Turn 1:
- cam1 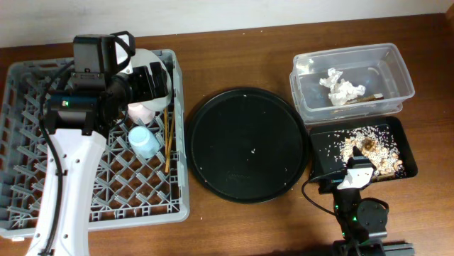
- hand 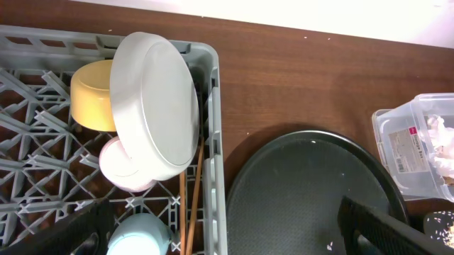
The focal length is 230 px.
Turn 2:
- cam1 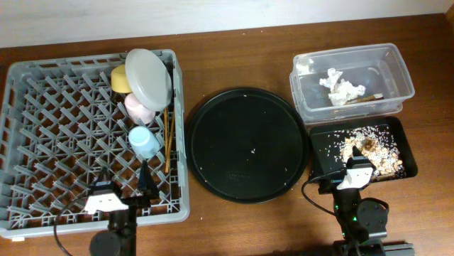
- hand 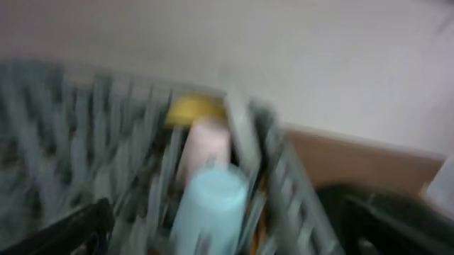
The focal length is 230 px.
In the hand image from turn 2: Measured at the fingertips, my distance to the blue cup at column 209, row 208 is 11.7 cm.
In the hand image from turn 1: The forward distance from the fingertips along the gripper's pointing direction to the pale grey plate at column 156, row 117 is 14.9 cm.
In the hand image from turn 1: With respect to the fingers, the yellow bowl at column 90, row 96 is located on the left.
